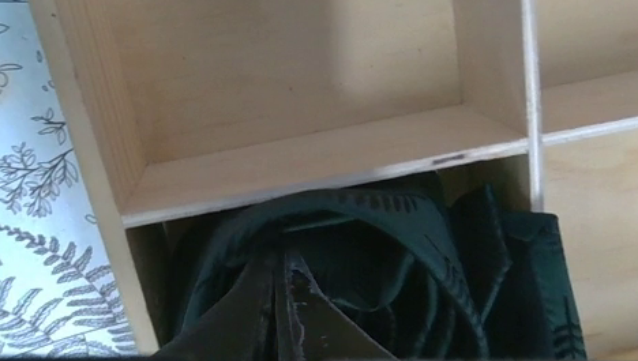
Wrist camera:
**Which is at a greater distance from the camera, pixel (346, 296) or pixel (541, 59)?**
I'd go with pixel (541, 59).

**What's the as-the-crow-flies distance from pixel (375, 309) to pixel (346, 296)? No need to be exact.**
The distance is about 1 centimetre.

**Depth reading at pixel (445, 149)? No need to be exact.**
It's about 16 centimetres away.

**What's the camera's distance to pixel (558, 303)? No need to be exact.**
About 16 centimetres from the camera.

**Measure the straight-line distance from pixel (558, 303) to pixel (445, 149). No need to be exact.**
It comes to 5 centimetres.

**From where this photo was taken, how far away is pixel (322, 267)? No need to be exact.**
It's roughly 15 centimetres from the lens.

